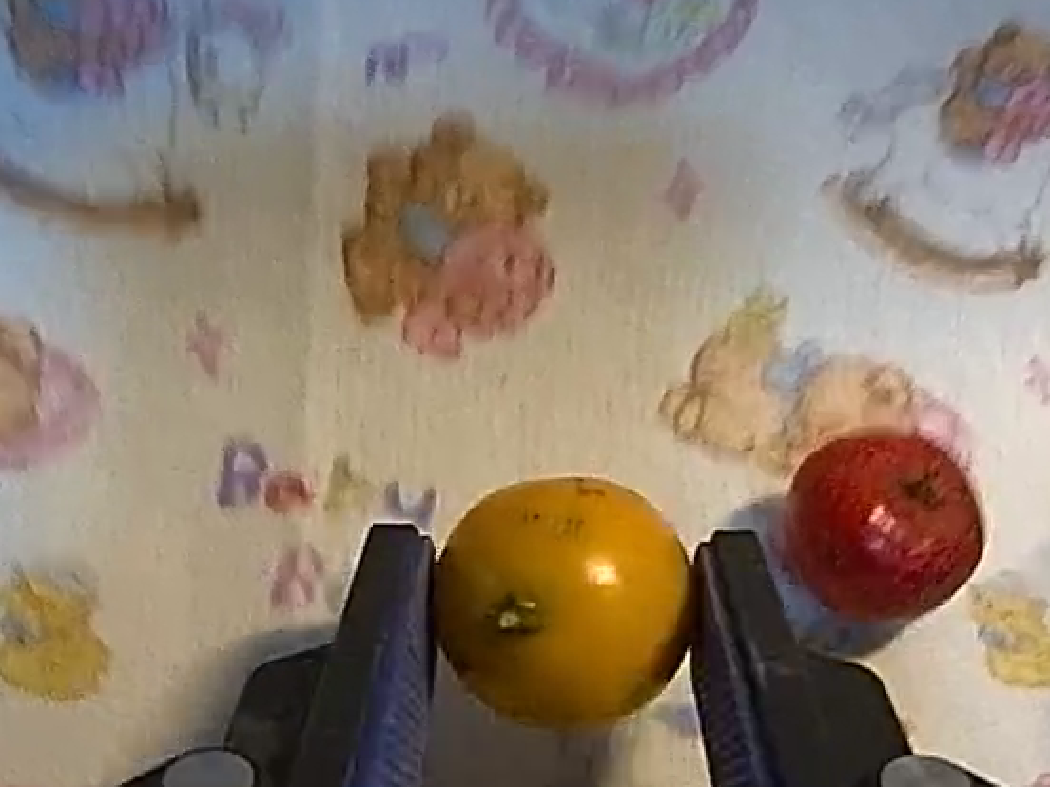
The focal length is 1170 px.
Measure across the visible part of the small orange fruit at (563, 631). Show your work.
Physical size: about 2.7 cm
Edges: (563, 476), (563, 730)
Apparent size = 730 - 476 = 254 px
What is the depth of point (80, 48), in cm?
14.3
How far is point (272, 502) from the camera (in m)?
0.152
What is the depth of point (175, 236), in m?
0.159
